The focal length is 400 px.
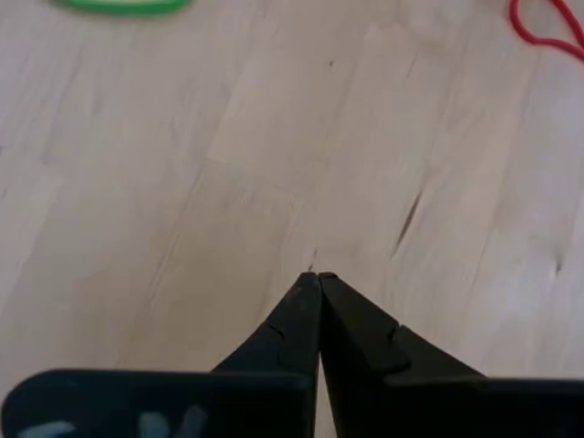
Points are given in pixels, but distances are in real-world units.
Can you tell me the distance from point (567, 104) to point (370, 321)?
211 millimetres

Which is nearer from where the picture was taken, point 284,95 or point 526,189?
point 284,95

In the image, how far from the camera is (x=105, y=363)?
0.476ft

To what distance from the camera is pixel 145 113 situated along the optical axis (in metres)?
0.16

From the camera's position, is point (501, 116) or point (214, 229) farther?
point (501, 116)

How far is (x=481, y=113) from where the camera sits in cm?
20.3

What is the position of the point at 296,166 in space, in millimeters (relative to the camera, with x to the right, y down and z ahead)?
(2, -23, 174)

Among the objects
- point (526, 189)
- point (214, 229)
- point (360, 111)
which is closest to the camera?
point (214, 229)

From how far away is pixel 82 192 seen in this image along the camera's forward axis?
14.9cm

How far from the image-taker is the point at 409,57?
19.5 centimetres

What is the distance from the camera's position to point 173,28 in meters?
0.17

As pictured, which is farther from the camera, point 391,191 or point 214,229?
point 391,191

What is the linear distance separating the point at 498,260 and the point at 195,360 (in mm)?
150

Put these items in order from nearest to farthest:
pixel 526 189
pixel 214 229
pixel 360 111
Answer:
1. pixel 214 229
2. pixel 360 111
3. pixel 526 189

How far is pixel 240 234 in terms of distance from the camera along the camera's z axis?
164 mm

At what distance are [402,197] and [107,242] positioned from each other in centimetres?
13.0

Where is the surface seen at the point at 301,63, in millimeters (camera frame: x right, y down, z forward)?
(4, -70, 179)

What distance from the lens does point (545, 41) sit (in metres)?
0.22

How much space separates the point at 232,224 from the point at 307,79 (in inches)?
2.92

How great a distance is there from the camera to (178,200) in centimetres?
15.9

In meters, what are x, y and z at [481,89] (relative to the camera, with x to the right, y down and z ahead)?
(0.095, -0.065, 0.205)

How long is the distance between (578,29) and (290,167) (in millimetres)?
183

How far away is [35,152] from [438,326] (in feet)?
0.61
